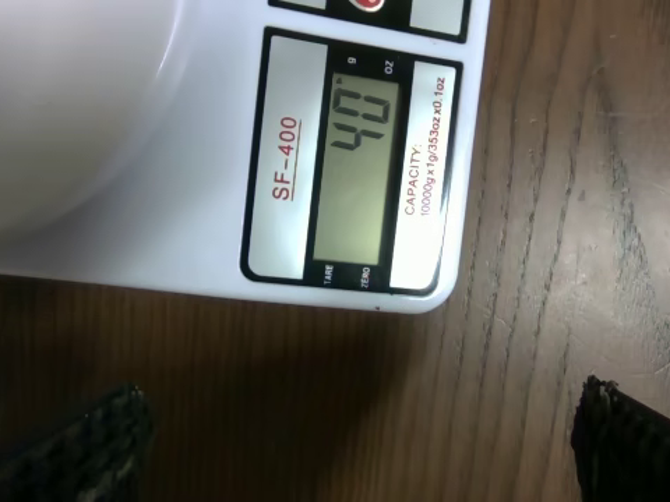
<question>Please estimate how far the surface at column 376, row 190 lies from the surface at column 648, row 77. No need to be exact.</question>
<answer>0.10 m</answer>
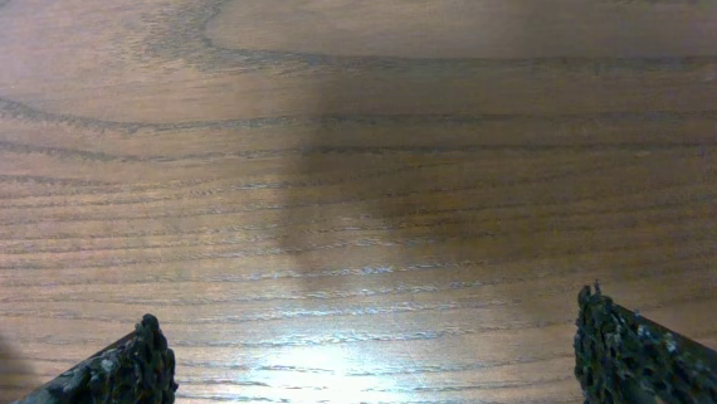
<question>Please estimate how far the surface at column 440, row 110 lies from the surface at column 539, row 20. No need to be exact.</question>
<answer>0.05 m</answer>
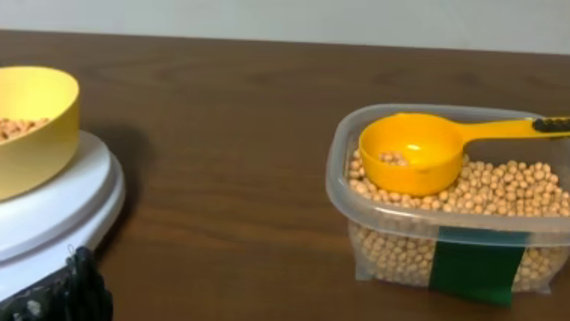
<question>Please estimate how far the surface at column 139, row 27 lies from the surface at column 100, row 288. No need to be exact.</question>
<answer>0.59 m</answer>
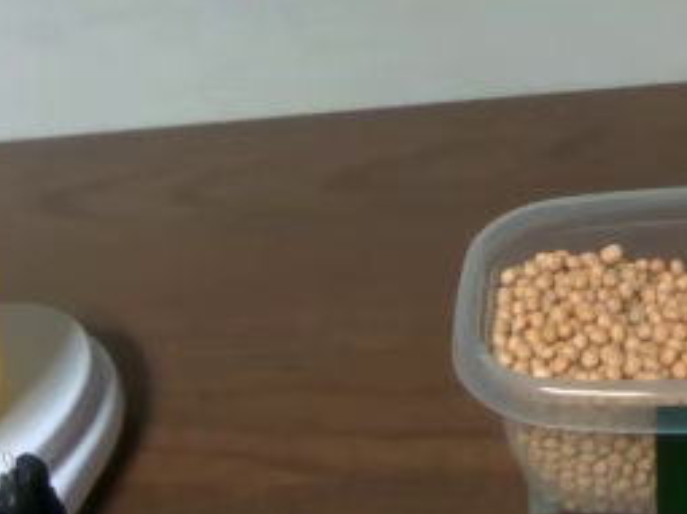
<question>Please estimate how far the surface at column 515, row 267 lies from the surface at column 394, row 273. No need to be exact.</question>
<answer>0.13 m</answer>
